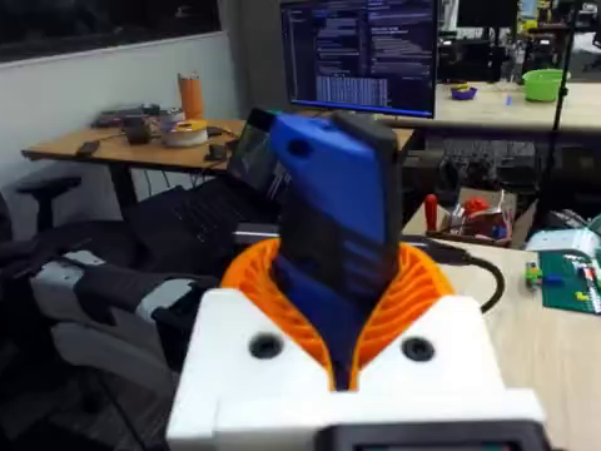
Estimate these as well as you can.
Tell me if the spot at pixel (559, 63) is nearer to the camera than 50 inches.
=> No.
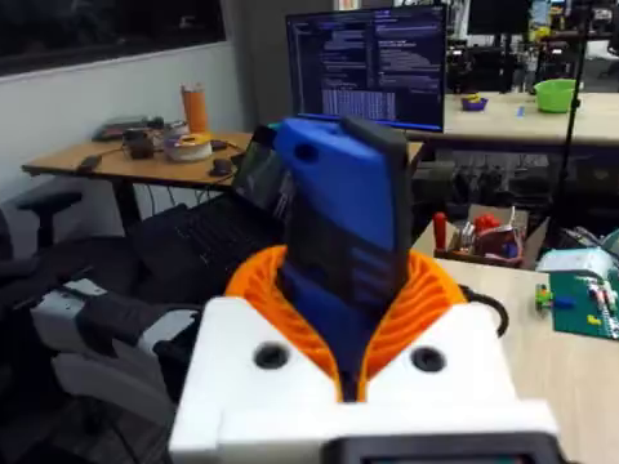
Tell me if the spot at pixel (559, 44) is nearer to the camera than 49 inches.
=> No.
